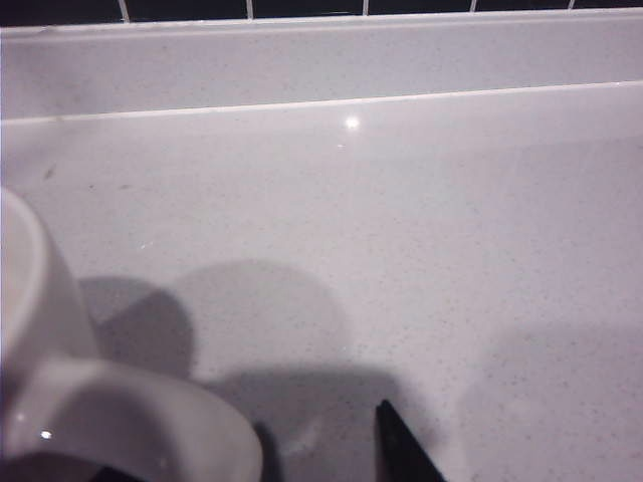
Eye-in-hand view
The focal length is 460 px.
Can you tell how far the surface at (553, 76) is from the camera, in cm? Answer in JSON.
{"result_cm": 35.5}
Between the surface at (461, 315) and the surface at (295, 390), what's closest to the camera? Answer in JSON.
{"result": "surface at (295, 390)"}
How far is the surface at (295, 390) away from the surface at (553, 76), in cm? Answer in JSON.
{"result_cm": 32.1}
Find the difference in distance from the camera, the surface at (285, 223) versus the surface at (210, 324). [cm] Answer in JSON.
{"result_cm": 4.8}
